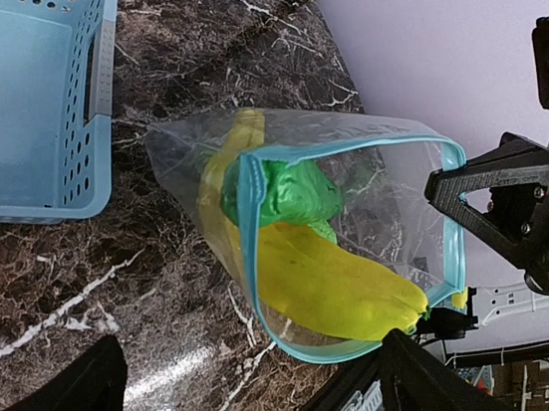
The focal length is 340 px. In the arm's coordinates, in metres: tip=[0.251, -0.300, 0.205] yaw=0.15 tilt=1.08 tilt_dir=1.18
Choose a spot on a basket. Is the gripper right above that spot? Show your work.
Basket: pixel (27, 7)
Going straight down, the gripper lands at: (79, 326)
Gap right in the image ~ -0.114 m
Gap up in the image ~ 0.251 m
Image right, in the arm's axes = (cos(yaw), sin(yaw)) = (cos(0.15), sin(0.15)) = (0.989, 0.149)
Image up, in the arm's axes = (-sin(yaw), cos(yaw)) = (-0.149, 0.989)
Move = gap right * image right + gap up * image up = -0.114 * (0.989, 0.149) + 0.251 * (-0.149, 0.989) = (-0.150, 0.231) m
Target = tip + move = (0.251, -0.300) + (-0.150, 0.231) = (0.101, -0.069) m
Distance to move = sqrt((-0.150)**2 + 0.231**2) = 0.275 m
Lined up (within 0.02 m)? 0.275 >= 0.02, so no
